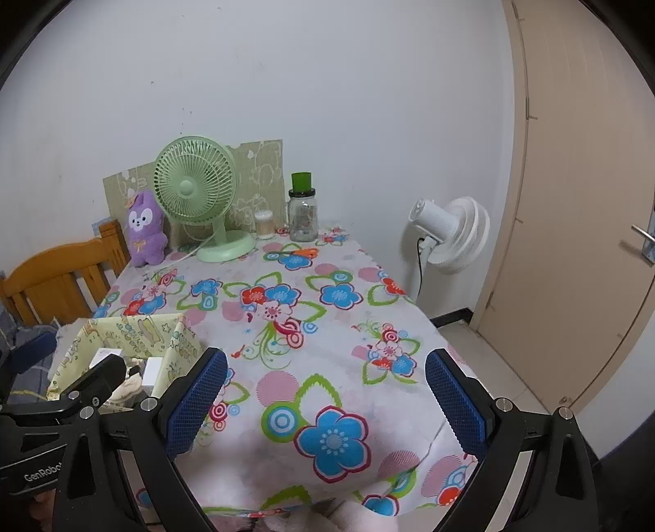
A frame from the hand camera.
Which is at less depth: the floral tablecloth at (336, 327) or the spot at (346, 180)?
floral tablecloth at (336, 327)
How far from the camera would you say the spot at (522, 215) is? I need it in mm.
872
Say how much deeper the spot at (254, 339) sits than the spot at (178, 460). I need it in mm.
180
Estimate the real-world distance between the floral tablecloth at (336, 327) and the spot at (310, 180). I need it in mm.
396
